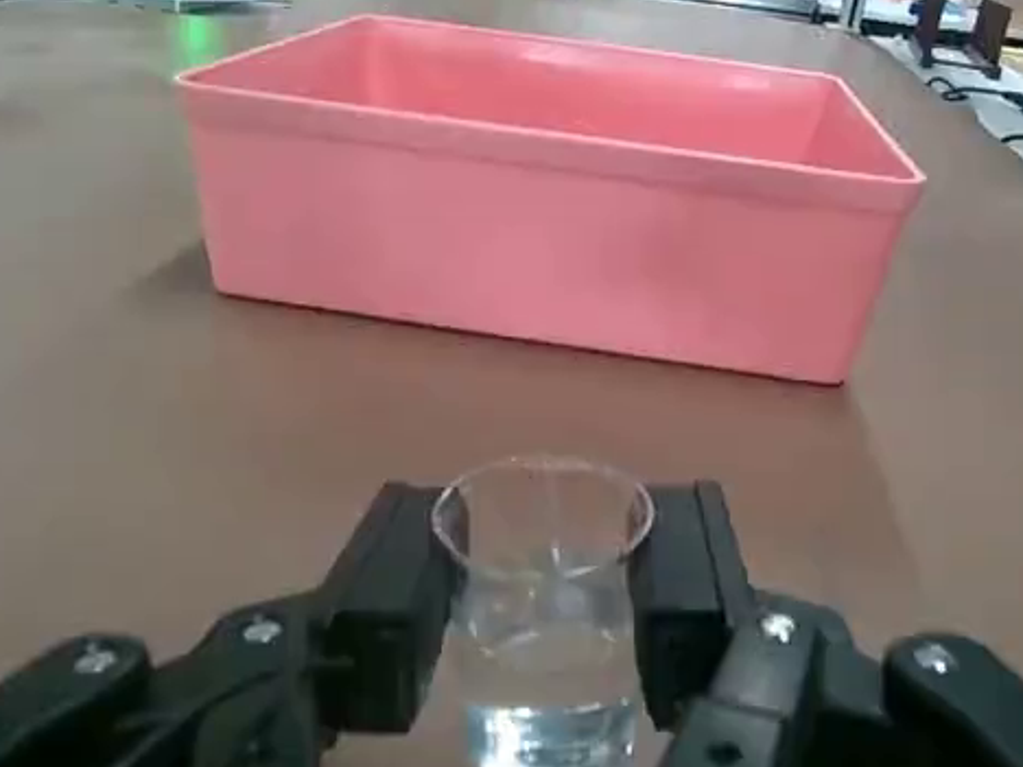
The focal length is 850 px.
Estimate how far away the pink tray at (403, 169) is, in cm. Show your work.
True size ~ 29.9 cm
Edges: (190, 134), (895, 239)
Apparent size = sqrt((895 - 190)**2 + (239 - 134)**2) = 713 px
Distance = focal length * true size / apparent size = 850 * 29.9 / 713 = 35.6 cm
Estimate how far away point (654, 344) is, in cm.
38.2
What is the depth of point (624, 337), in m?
0.38
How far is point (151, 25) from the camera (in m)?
0.96
